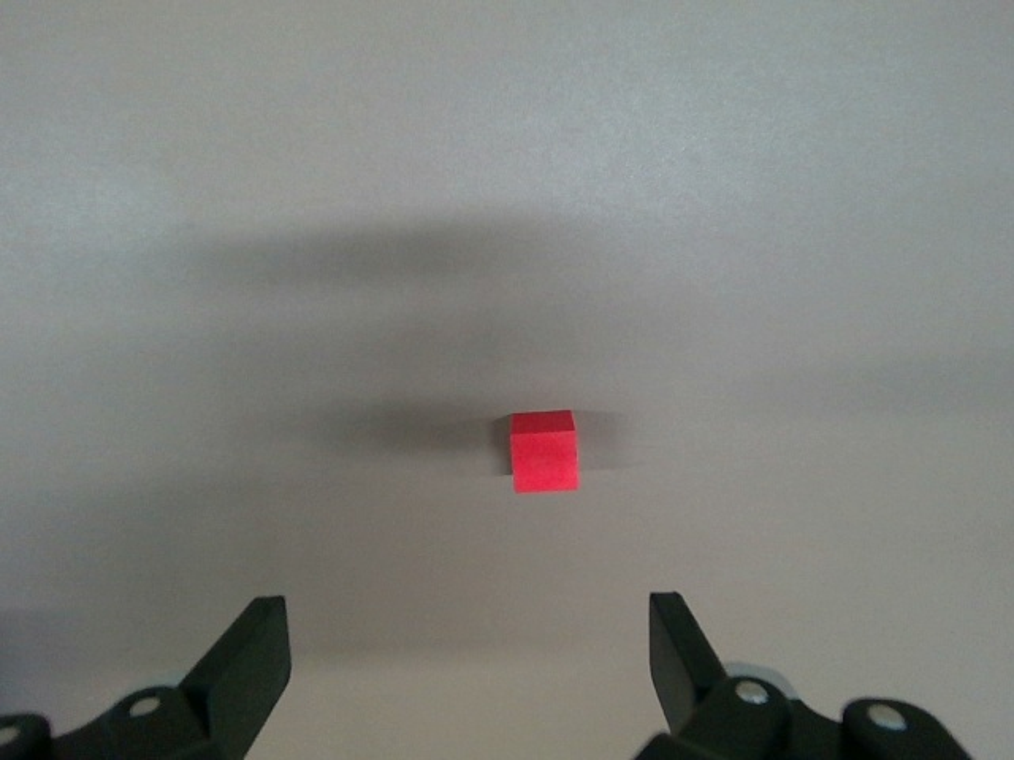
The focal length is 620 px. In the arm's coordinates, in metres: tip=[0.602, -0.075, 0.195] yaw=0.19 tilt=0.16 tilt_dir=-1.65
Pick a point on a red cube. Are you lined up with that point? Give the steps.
Red cube: at (544, 436)
Where the gripper would land: (503, 392)
Error right in the image ~ 0.024 m
Error up in the image ~ -0.015 m
Image right, in the arm's axes = (cos(yaw), sin(yaw)) = (cos(0.19), sin(0.19)) = (0.982, 0.189)
Image up, in the arm's axes = (-sin(yaw), cos(yaw)) = (-0.189, 0.982)
Move = error right * image right + error up * image up = 0.024 * (0.982, 0.189) + (-0.015) * (-0.189, 0.982) = (0.026, -0.010) m
Target = tip + move = (0.602, -0.075) + (0.026, -0.010) = (0.628, -0.085) m
Length of the move = sqrt(0.026**2 + (-0.010)**2) = 0.028 m
Lined up (within 0.02 m)? 0.028 >= 0.02, so no
